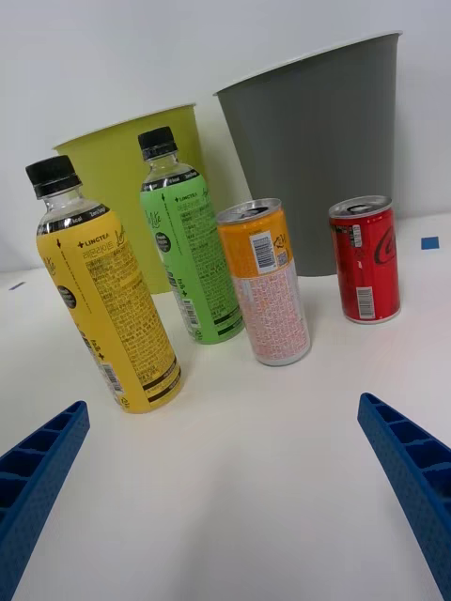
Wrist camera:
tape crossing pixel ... No tape crossing visible.
the spot at x=59, y=278 observed depth ... 25.5 centimeters.
orange can (x, y) ... x=264, y=280
nearer of the spot at x=70, y=266 and the spot at x=77, y=172 ... The spot at x=70, y=266.
